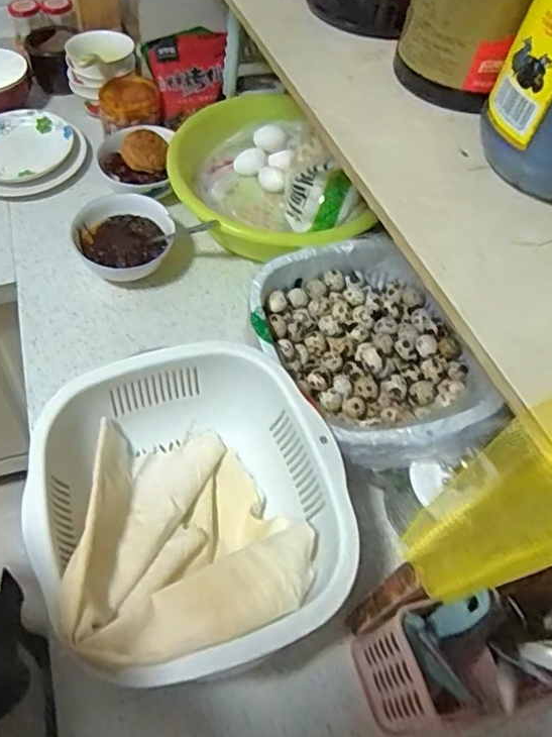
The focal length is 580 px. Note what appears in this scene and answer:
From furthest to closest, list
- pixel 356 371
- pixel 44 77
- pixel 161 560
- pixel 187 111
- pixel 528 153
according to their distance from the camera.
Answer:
pixel 44 77 > pixel 187 111 > pixel 356 371 > pixel 161 560 > pixel 528 153

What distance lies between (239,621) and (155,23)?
2.533 ft

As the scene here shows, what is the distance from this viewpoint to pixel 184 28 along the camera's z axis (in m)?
0.790

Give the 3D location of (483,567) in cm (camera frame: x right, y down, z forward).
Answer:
(7.3, 6.9, 25.7)

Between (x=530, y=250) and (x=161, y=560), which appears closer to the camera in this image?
(x=530, y=250)

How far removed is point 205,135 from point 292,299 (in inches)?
12.55

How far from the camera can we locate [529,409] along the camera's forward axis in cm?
25.5

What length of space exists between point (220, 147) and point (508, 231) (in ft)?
2.113

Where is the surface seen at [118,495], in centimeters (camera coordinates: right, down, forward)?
(-15.8, 11.5, 57.9)

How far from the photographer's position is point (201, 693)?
563 mm

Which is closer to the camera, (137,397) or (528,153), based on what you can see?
(528,153)

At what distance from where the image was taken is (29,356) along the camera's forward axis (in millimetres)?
683

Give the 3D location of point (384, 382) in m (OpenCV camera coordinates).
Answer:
(0.111, 0.004, 0.685)

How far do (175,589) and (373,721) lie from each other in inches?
8.18

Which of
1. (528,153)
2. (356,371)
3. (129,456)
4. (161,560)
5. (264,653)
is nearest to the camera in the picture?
(528,153)

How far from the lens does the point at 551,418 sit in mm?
254

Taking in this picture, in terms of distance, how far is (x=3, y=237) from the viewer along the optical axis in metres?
0.755

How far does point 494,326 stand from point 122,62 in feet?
2.655

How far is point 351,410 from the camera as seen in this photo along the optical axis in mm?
652

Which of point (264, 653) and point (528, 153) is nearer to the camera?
point (528, 153)

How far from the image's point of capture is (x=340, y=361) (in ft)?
2.249

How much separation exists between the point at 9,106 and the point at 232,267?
0.496 metres

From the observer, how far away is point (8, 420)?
1103 millimetres
